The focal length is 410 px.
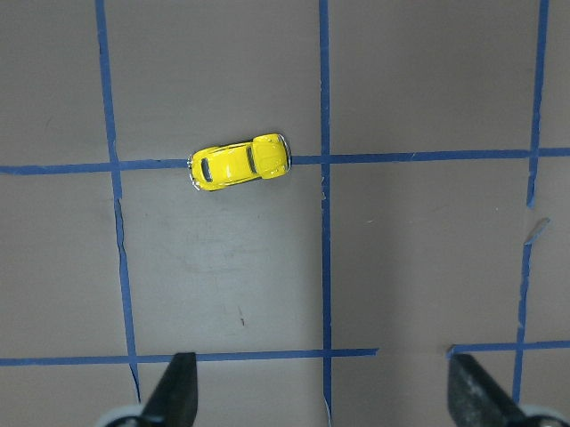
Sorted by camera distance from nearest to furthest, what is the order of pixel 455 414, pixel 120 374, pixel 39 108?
1. pixel 455 414
2. pixel 39 108
3. pixel 120 374

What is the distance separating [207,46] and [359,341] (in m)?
0.390

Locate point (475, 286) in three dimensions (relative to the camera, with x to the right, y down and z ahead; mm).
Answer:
(228, 90, 503)

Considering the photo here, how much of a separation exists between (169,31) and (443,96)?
1.019ft

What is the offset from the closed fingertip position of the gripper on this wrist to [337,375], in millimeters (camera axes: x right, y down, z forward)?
(50, 148, 360)

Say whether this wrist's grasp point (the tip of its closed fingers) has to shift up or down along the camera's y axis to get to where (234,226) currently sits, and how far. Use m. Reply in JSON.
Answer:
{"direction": "up", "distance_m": 0.042}

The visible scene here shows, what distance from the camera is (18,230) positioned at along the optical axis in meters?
0.481

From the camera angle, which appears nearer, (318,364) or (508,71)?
(508,71)

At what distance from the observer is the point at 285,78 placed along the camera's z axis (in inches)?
18.05

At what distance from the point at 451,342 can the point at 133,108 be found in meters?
0.474

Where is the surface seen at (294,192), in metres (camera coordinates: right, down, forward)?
(0.006, -0.024, 0.481)

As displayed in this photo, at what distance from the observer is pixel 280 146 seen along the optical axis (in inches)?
18.01

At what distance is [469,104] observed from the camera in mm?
466

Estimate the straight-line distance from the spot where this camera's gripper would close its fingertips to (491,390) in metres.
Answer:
0.063

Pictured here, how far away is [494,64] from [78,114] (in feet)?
1.536

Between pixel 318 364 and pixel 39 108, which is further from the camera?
pixel 318 364

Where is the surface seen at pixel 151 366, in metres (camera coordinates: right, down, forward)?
(-0.171, 0.193, 0.514)

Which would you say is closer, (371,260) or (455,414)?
(455,414)

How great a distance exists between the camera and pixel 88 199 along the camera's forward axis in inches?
18.77

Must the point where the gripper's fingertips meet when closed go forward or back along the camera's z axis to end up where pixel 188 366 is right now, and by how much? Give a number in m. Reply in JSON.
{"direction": "back", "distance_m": 0.025}

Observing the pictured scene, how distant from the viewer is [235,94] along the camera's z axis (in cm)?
46.1

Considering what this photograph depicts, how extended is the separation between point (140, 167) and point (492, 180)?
0.408 meters

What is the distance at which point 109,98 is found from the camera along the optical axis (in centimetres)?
45.8

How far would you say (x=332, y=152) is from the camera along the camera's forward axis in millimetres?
473

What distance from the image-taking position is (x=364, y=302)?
1.656 ft

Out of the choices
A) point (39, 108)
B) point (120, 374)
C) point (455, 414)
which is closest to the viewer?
point (455, 414)

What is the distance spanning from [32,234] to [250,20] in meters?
0.351
